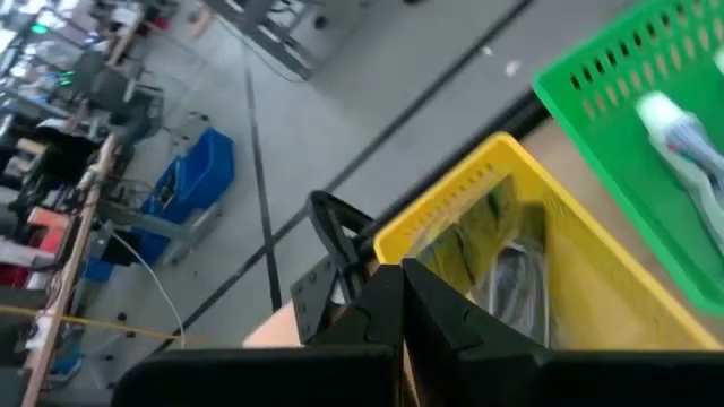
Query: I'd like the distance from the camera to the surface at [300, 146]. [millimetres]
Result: Approximately 2113 mm.
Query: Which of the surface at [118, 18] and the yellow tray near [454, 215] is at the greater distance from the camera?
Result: My answer is the surface at [118, 18].
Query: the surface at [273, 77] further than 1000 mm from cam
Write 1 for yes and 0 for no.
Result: 1
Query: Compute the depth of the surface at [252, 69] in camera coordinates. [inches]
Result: The camera is 120.3 in from the surface at [252, 69].
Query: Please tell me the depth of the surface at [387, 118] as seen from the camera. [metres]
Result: 1.679 m from the camera.
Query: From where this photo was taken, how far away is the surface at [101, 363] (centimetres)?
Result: I'd say 271.8 cm.
